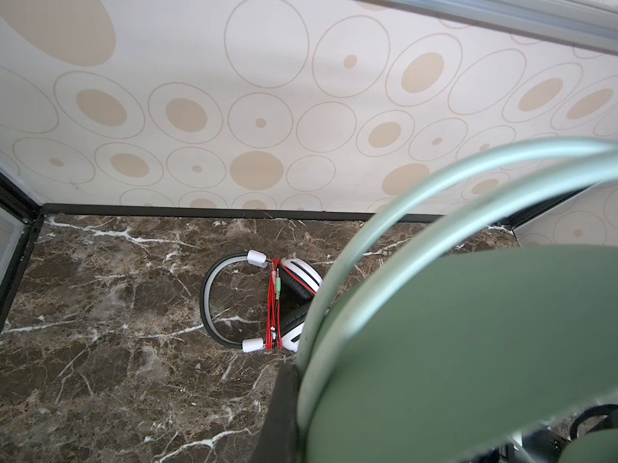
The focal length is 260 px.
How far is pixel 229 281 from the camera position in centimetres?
50.0

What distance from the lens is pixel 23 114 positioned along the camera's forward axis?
13.81 inches

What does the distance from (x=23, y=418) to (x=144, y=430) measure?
0.529 ft

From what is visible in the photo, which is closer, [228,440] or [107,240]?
[228,440]

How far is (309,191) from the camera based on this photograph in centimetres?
58.8

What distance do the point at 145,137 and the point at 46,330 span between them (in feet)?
1.07

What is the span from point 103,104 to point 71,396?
40.0 cm

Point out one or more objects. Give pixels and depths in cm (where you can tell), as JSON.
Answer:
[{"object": "brown marble desk", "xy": [116, 320], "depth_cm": 42.9}, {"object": "white headphones", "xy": [301, 276], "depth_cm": 43.4}, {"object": "red cord", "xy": [272, 316]}, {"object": "blurred mint green headphones", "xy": [498, 320]}]

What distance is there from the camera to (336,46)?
33.2 cm

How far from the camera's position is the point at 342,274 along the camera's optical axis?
0.271ft

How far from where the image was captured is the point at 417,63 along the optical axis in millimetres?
365

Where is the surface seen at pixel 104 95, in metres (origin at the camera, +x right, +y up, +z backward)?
(-0.277, 0.173, -0.345)

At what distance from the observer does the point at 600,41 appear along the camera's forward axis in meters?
0.33

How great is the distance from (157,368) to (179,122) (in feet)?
1.21

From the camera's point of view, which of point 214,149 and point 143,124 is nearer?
point 143,124

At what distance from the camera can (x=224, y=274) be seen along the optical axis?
1.652 feet

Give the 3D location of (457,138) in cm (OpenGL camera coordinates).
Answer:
(28.3, 16.6, -50.1)

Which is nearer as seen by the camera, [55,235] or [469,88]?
[469,88]
